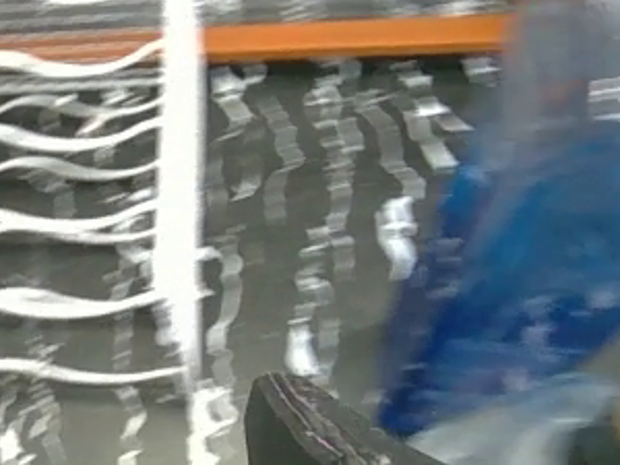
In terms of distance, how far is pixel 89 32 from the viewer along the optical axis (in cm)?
49.8

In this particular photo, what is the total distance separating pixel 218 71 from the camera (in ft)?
1.799

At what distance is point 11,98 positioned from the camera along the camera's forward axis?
0.528m

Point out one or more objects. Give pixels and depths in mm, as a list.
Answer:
- blue bottle (559, 226): 258 mm

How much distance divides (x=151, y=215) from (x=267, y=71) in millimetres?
117

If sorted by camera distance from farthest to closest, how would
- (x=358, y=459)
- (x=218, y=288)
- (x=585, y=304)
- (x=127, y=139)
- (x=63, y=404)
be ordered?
(x=127, y=139)
(x=218, y=288)
(x=63, y=404)
(x=585, y=304)
(x=358, y=459)

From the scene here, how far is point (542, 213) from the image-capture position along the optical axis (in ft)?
0.832

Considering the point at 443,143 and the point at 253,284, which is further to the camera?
the point at 443,143

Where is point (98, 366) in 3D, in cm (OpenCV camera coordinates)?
(-11.2, 7.1, 46.2)

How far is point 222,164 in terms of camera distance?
0.522 meters

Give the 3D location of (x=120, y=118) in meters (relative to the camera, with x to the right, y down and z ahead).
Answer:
(-0.112, -0.068, 0.527)

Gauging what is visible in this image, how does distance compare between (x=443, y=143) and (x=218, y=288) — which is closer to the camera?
(x=218, y=288)

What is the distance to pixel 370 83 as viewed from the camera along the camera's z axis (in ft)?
1.810

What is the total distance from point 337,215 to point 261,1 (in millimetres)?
155

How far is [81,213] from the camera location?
499 millimetres

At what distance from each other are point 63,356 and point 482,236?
264 millimetres

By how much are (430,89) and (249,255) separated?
0.482 ft

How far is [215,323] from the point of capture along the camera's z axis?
1.570ft
